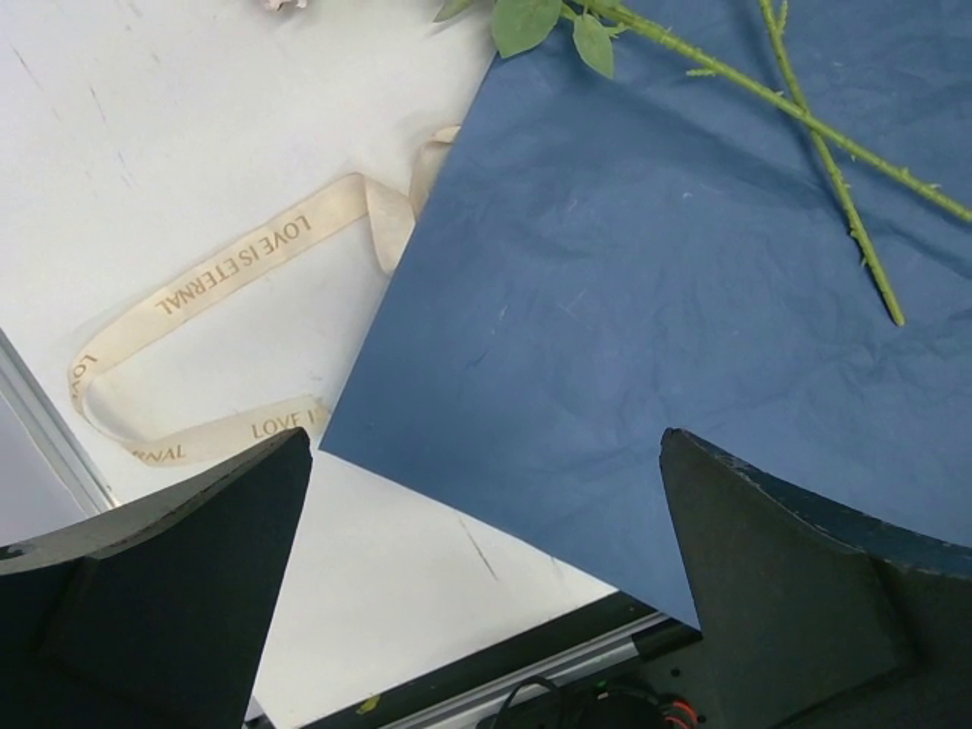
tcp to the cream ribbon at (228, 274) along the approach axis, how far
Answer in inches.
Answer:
About 8.0 in along the axis.
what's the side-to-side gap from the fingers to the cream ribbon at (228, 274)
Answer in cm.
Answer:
Should be 15.5 cm left.
